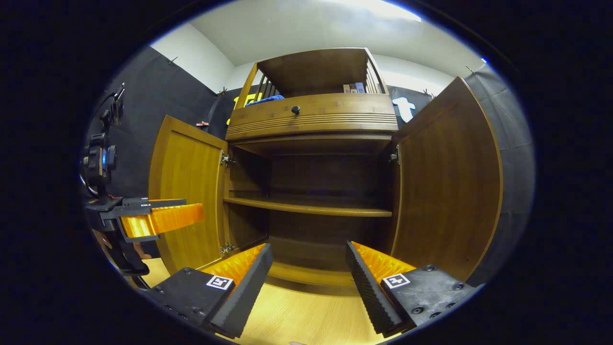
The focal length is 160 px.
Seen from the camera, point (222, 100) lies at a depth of 1.02 m.
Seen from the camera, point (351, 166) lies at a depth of 0.71 m.
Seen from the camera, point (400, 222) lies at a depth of 0.29 m.
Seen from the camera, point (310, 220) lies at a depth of 0.75 m.
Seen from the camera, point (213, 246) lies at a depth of 0.41 m.
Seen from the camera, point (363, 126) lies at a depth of 0.37 m.
